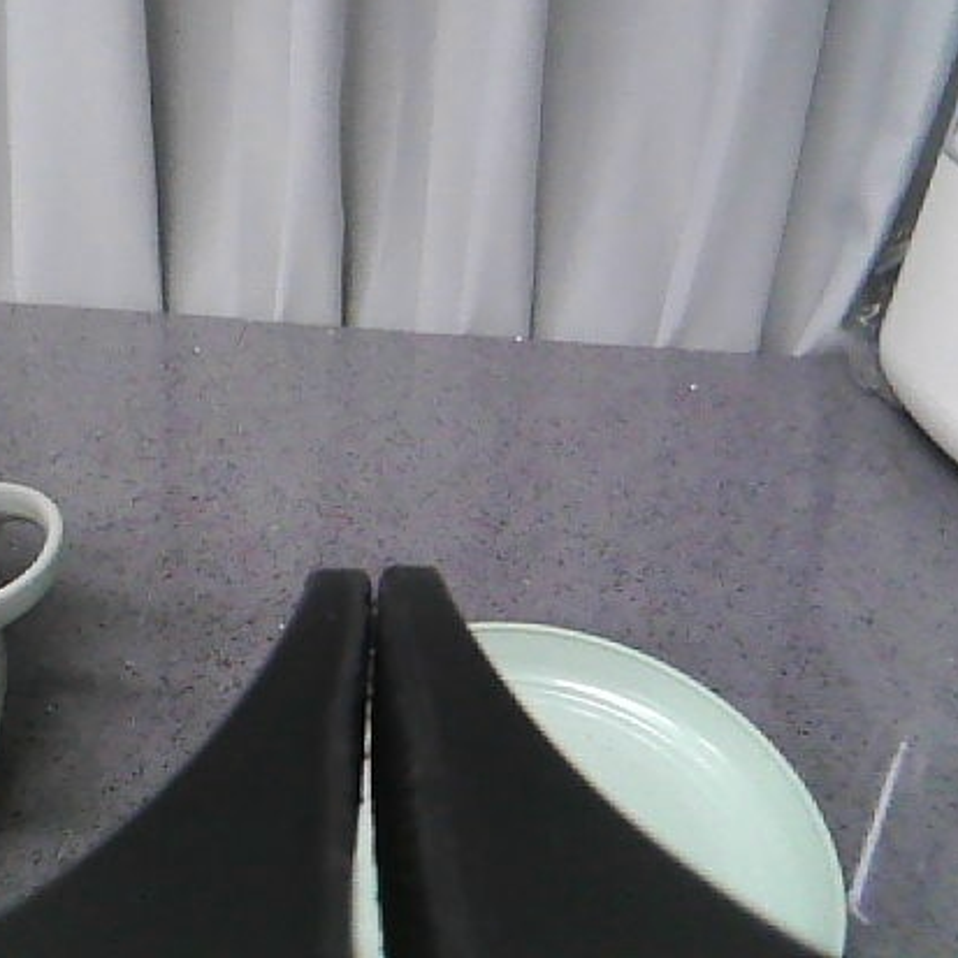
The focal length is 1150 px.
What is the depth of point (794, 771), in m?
0.463
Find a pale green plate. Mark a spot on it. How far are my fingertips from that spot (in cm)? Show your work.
Where the fingertips would meet: at (390, 656), depth ≈ 12.0 cm
Pale green plate: at (648, 736), depth ≈ 45.1 cm
Forward = object depth - fingertip depth = 45.1 - 12.0 = 33.1 cm
Right of the fingertips ≈ 10.0 cm
Down from the fingertips ≈ 11.3 cm
Distance = sqrt(forward^2 + right^2 + down^2) = sqrt(33.1^2 + 10.0^2 + 11.3^2) = 36.4 cm
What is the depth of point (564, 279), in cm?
77.6
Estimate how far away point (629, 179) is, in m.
0.743
